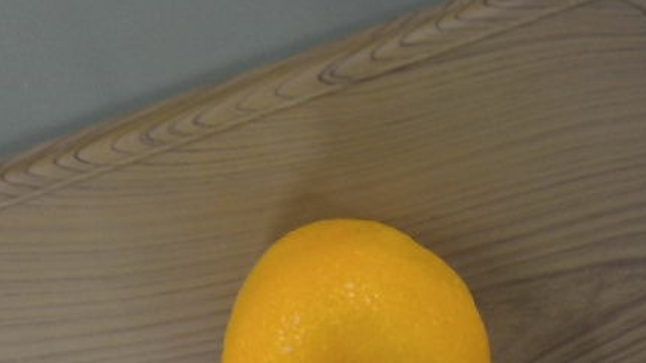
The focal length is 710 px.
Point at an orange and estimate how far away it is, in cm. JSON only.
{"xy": [356, 345], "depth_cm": 17.0}
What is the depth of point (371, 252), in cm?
18.1
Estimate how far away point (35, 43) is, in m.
0.233
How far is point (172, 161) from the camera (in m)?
0.222
